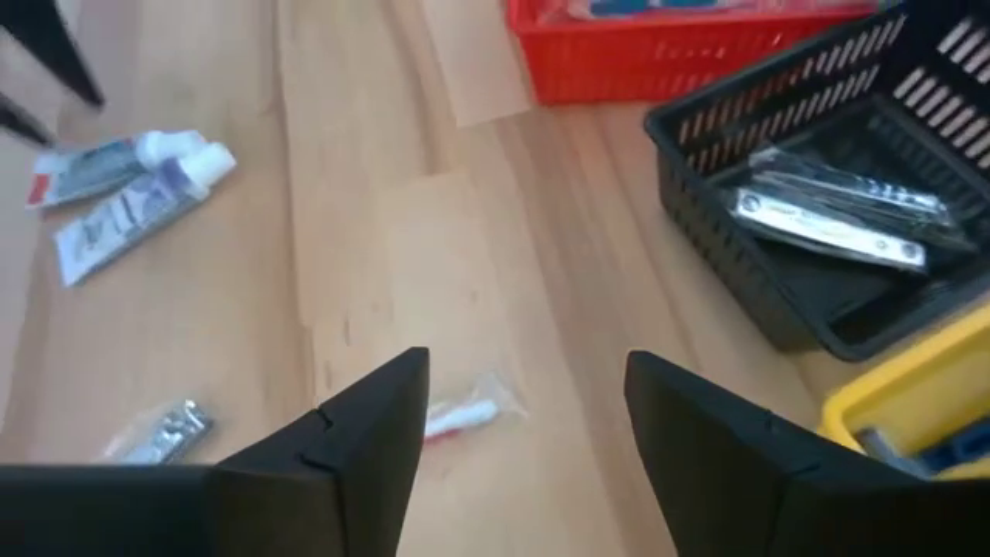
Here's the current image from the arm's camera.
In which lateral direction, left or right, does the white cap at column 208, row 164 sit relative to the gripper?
Left.
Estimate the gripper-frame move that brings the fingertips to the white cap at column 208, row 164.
15.4 centimeters left, 2.2 centimeters up, 16.1 centimeters forward.
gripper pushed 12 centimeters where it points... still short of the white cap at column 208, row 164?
Yes.
